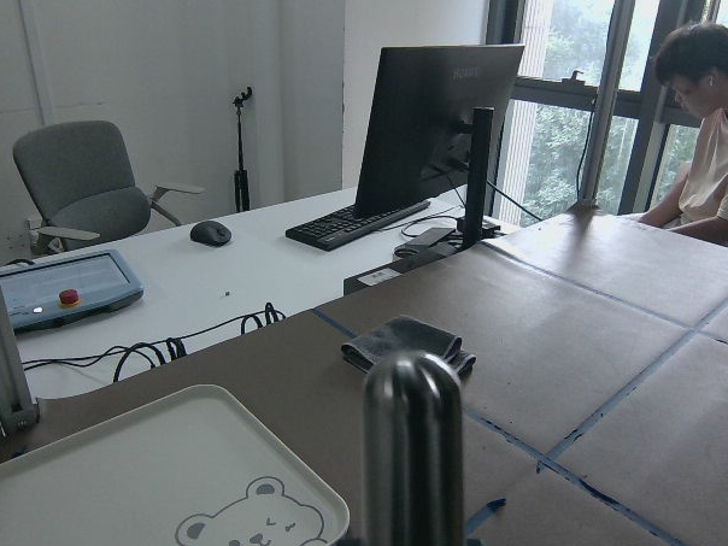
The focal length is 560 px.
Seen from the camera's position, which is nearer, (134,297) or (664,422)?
(664,422)

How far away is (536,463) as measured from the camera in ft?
1.84

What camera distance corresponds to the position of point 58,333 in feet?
3.06

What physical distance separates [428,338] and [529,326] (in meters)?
0.17

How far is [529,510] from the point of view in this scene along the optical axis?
507 mm

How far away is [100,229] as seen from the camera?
1.89 meters

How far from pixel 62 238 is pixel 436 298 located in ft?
4.14

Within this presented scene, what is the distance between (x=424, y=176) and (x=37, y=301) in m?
0.75

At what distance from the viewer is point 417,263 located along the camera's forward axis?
1.06m

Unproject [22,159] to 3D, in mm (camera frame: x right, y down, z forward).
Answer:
(-1019, -338, 1681)

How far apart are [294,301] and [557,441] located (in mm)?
587

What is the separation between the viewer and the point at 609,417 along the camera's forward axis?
24.71 inches

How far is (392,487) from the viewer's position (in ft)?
0.37

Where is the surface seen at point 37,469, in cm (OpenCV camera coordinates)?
(-30.9, 18.7, 53.5)

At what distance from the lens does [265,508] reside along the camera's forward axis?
502 mm

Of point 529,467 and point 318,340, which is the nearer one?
point 529,467

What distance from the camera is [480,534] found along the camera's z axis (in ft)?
1.58

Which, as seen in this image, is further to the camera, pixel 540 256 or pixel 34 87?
pixel 34 87

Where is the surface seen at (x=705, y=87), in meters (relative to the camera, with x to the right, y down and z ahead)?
(1.012, -0.550, 1.639)

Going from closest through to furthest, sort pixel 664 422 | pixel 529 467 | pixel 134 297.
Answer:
pixel 529 467
pixel 664 422
pixel 134 297

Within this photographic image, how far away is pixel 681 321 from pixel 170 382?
72.7 cm

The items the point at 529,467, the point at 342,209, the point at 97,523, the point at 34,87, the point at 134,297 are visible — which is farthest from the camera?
the point at 34,87

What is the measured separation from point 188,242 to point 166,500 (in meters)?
0.87
